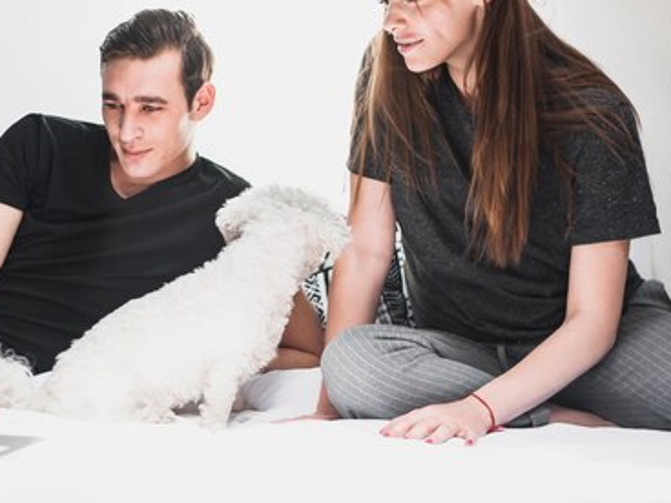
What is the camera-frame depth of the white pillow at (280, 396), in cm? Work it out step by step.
Opposite edges: (241, 396), (321, 391)
Actual span parallel to the image plane: about 12.1 cm
Span in pixels = sqrt((321 - 241)^2 + (396 - 391)^2) = 80 px
Focal length: about 1160 px
Depth = focal length * actual span / span in pixels = 1160 * 12.1 / 80 = 175.4 cm
